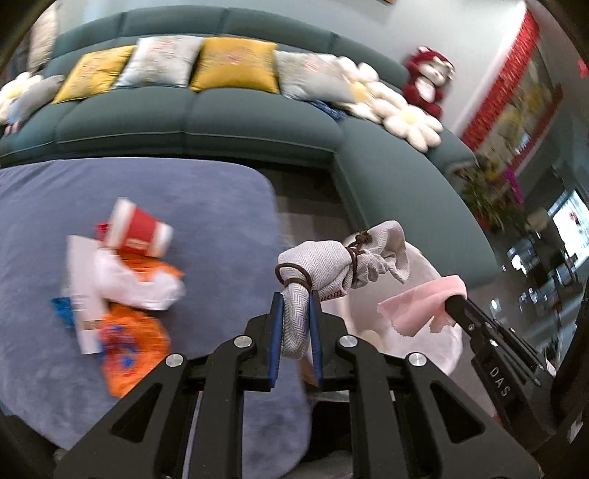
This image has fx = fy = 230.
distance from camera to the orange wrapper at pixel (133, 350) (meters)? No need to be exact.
Approximately 0.19 meters.

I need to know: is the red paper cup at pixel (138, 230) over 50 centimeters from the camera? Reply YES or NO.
NO.

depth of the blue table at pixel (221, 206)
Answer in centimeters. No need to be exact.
Approximately 40 centimeters.

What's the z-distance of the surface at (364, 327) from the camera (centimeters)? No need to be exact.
Approximately 43 centimeters.

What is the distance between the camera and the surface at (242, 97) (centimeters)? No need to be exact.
Approximately 85 centimeters.

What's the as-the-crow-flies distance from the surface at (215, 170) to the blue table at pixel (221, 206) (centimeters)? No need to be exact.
Approximately 11 centimeters.

